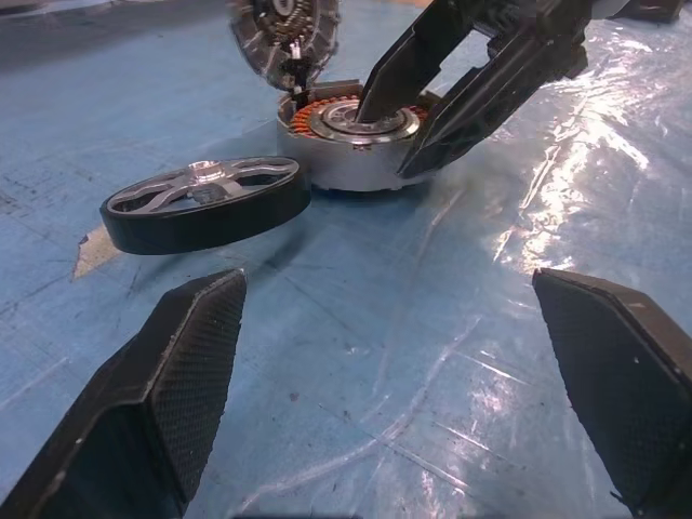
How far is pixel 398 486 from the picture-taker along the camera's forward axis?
0.360 ft

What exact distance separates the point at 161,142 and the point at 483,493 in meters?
0.255

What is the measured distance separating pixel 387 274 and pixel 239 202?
0.065 m

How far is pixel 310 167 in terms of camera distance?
203 mm

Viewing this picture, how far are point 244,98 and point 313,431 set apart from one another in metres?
0.273

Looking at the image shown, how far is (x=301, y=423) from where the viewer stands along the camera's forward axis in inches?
4.85

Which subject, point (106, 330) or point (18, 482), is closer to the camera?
point (18, 482)

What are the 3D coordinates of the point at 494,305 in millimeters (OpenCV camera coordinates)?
(56, 16, 161)

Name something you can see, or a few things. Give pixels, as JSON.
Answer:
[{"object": "rotor", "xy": [207, 199]}]

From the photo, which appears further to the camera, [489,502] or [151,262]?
[151,262]

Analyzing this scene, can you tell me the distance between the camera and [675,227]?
206mm

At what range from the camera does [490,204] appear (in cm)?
21.8

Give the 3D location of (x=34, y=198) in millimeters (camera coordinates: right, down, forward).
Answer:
(-160, -33, 215)

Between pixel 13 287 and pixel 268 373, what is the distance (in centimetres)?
11.4

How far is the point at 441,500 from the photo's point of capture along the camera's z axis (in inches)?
4.22

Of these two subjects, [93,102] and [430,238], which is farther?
[93,102]

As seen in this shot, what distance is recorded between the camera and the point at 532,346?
0.477ft

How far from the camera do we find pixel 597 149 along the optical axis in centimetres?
26.9
